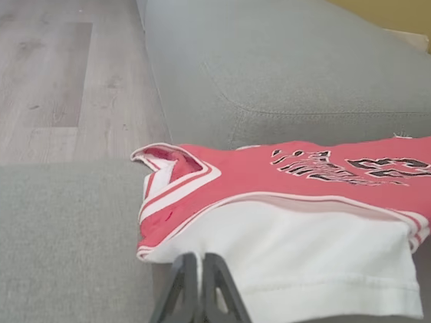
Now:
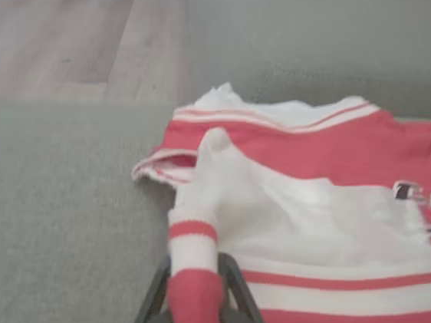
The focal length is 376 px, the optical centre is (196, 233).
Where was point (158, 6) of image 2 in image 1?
[113, 48]
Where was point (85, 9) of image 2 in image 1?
[44, 55]
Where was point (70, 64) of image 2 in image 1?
[38, 110]
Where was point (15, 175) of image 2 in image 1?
[75, 229]
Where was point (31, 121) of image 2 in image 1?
[68, 182]
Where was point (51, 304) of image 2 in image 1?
out of view
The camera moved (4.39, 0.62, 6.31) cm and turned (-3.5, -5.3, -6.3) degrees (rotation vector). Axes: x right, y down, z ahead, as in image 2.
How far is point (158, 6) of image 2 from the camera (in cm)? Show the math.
Same point in image 1: (113, 48)
Lens distortion: small
With the camera's turn undone = (113, 48) rotated by (3.5, 5.3, 6.3) degrees = (169, 15)
Shift in x = 169 − 158 = 11 px
Pixels from centre = 169 − 196 = -27 px
Depth = (focal length × move right − pixels from centre × move ahead) ÷ shift = (376 × 4.39 − (-27) × 6.31) ÷ 11 = (1650.64 − (-170.37)) ÷ 11 = 1821.01 ÷ 11 = 165.5 cm
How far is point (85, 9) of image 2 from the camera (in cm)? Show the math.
Same point in image 1: (44, 55)
Lens distortion: small
With the camera's turn undone = (44, 55) rotated by (3.5, 5.3, 6.3) degrees = (100, 18)
Shift in x = 100 − 85 = 15 px
Pixels from centre = 100 − 196 = -96 px
Depth = (focal length × move right − pixels from centre × move ahead) ÷ shift = (376 × 4.39 − (-96) × 6.31) ÷ 15 = (1650.64 − (-605.76)) ÷ 15 = 2256.4 ÷ 15 = 150.4 cm
